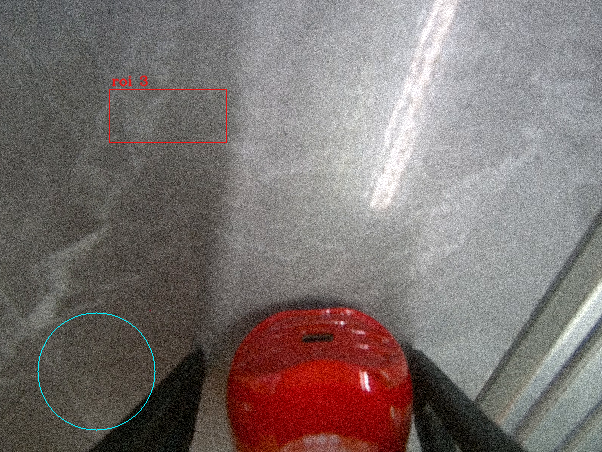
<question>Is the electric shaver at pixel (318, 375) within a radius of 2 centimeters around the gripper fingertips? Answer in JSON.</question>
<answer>{"result": false}</answer>
